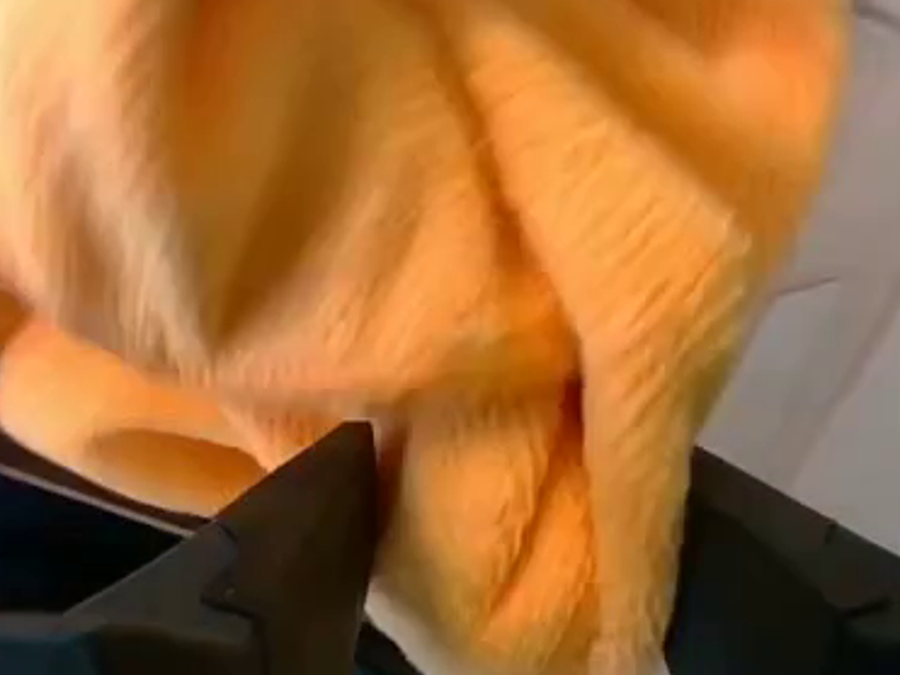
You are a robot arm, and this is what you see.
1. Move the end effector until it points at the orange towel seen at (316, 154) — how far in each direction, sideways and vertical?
0.025m left and 0.042m up, then it's aligned.
